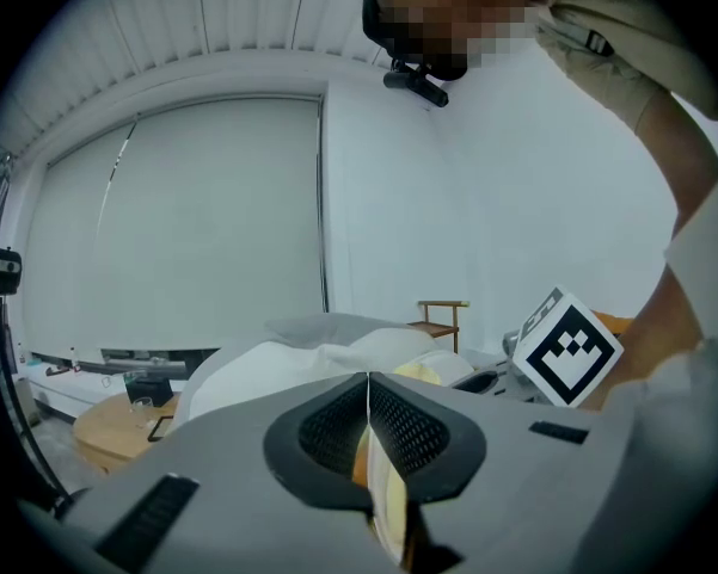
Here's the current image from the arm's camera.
Tell me how far it is between the point at (428, 318) and the point at (282, 127). Give it in millimetres. A rough figure will do.
Answer:
1753 millimeters
Not the pixel distance, the real one: how far is the point at (360, 144) from the point at (439, 156), in millimetres? A rough figure will do.
Answer:
732 millimeters
Quick one: depth of the point at (225, 320), in millimetres? A rough figure will do.
Answer:
913 millimeters
